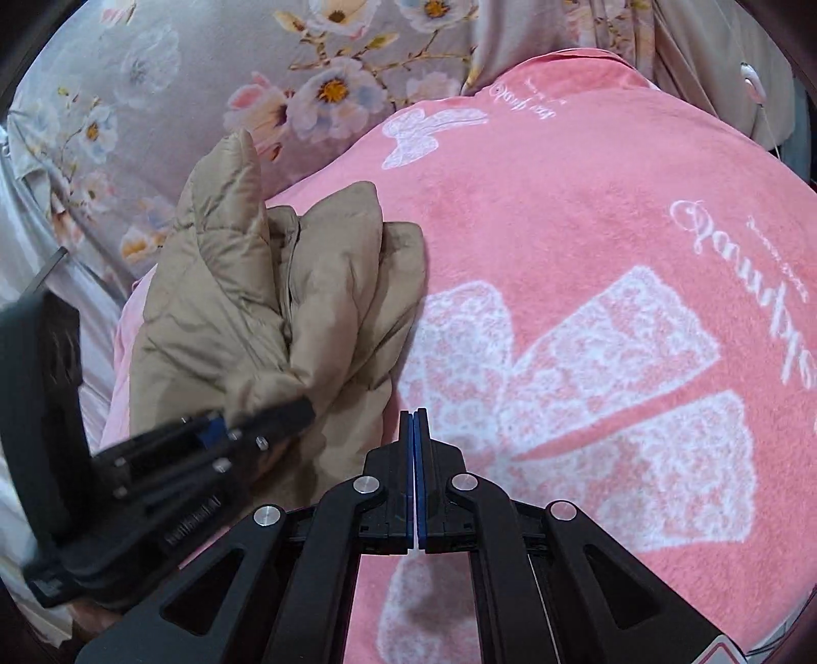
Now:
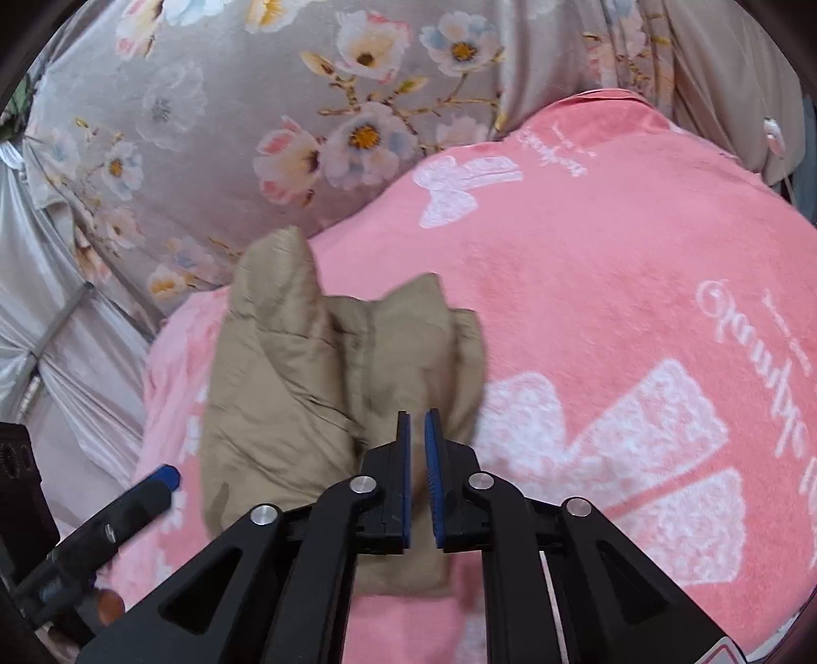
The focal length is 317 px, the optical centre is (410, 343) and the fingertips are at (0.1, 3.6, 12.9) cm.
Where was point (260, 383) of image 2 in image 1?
[193, 285]
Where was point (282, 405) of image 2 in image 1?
[215, 305]
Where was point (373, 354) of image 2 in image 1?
[297, 247]
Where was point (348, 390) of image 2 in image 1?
[281, 289]
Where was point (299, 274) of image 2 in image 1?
[242, 172]
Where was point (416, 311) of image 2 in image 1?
[346, 208]
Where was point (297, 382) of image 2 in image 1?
[229, 277]
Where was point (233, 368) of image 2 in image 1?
[169, 277]
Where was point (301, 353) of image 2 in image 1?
[236, 248]
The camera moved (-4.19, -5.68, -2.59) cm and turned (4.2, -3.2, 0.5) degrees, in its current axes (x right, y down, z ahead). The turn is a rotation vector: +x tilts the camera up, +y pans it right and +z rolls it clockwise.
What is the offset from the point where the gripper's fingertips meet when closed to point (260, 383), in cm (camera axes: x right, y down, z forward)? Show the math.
In image 1: (193, 285)
Lens distortion: too large to triangulate
Depth by eye ≈ 21.6 cm
Right of the camera ≈ -11.1 cm
Down from the camera ≈ 3.0 cm
Offset = (right, down, depth) − fingertips = (-11.1, 3.0, 21.6) − (0.1, 3.6, 12.9) = (-11.2, -0.6, 8.7) cm
If I closed now, would that point be between the fingertips? no
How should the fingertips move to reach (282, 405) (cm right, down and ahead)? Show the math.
In image 1: (215, 305)
Lens distortion: too large to triangulate
Depth by eye ≈ 20.4 cm
Right of the camera ≈ -8.9 cm
Down from the camera ≈ 4.3 cm
Offset = (right, down, depth) − fingertips = (-8.9, 4.3, 20.4) − (0.1, 3.6, 12.9) = (-9.0, 0.7, 7.5) cm
If I closed now, would that point be between the fingertips? no
